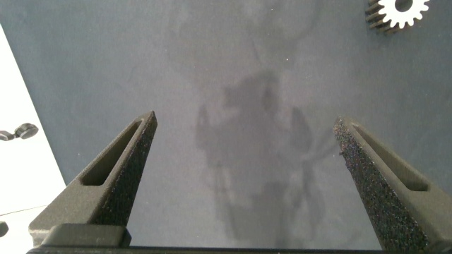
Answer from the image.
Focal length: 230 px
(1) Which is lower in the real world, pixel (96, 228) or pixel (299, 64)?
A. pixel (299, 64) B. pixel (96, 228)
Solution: A.
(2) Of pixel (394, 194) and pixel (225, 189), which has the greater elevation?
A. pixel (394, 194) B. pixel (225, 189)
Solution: A.
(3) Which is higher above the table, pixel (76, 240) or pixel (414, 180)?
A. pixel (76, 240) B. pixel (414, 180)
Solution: A.
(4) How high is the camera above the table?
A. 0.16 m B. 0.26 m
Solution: B.
